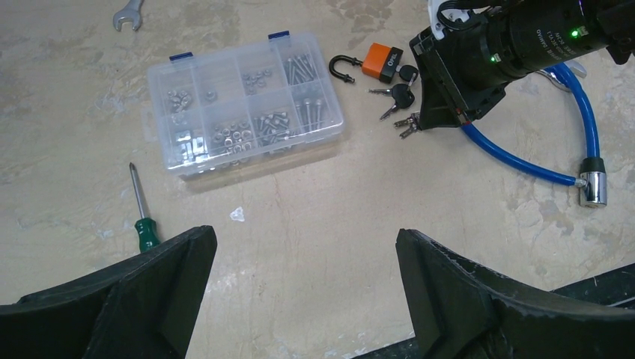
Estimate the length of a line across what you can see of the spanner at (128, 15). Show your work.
Actual span ≈ 3.4 cm
Opposite edges: (114, 15), (140, 15)
Apparent span = 140 − 114 = 26 px
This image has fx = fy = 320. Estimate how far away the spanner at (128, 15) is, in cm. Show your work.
Distance = focal length × actual span / apparent span = 320 × 3.4 / 26 = 41.8 cm
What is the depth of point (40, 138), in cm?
37.8
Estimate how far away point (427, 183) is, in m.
0.389
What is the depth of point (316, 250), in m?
0.361
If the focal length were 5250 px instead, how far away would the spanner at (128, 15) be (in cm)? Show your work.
Distance = focal length × actual span / apparent span = 5250 × 3.4 / 26 = 686.5 cm
